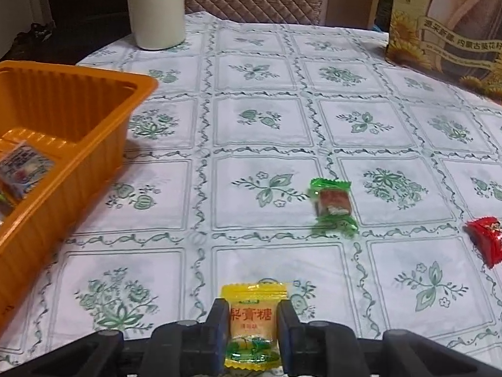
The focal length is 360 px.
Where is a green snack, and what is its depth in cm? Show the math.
Pixel: (332, 194)
Edges: (328, 179), (337, 229)
Apparent span = sqrt((337 - 328)^2 + (229 - 179)^2) = 51 px
Actual span ≈ 3.6 cm
Distance = focal length * actual span / apparent span = 360 * 3.6 / 51 = 25.4 cm
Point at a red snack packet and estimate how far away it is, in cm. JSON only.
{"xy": [485, 231], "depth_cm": 22.8}
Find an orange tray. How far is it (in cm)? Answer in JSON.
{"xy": [71, 113], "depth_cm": 27.2}
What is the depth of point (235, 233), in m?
0.23
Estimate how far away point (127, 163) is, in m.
0.27
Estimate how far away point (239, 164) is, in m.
0.28
